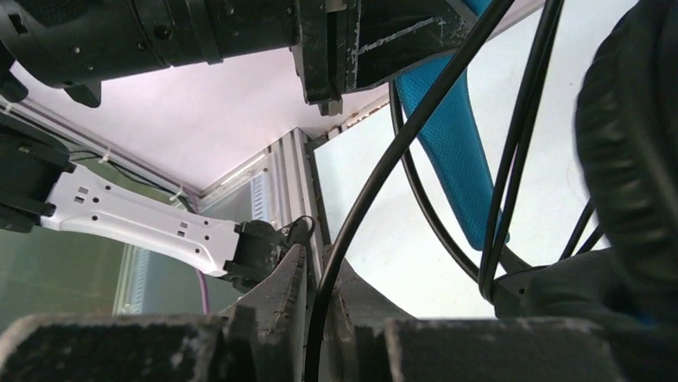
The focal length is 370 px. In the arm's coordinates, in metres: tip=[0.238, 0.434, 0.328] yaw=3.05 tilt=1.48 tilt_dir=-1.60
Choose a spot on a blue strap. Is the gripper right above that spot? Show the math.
Blue strap: pixel (451, 138)
Where the gripper would land: (503, 366)
Gap right in the picture ≈ 0.053 m (measured parallel to the ground, though from here the point appears left of the landing spot)
Gap up in the picture ≈ 0.069 m
Picture right, in the arm's axes = (cos(yaw), sin(yaw)) = (cos(3.05), sin(3.05)) = (-0.996, 0.091)
Picture up, in the arm's axes = (-sin(yaw), cos(yaw)) = (-0.091, -0.996)
Move = gap right · picture right + gap up · picture up = 0.053 · (-0.996, 0.091) + 0.069 · (-0.091, -0.996) = (-0.059, -0.064) m
New position = tip + move = (0.238, 0.434) + (-0.059, -0.064) = (0.179, 0.370) m
Length of the move = √((-0.059)² + (-0.064)²) = 0.087 m
Lined up (within 0.02 m)? 0.087 ≥ 0.02, so no
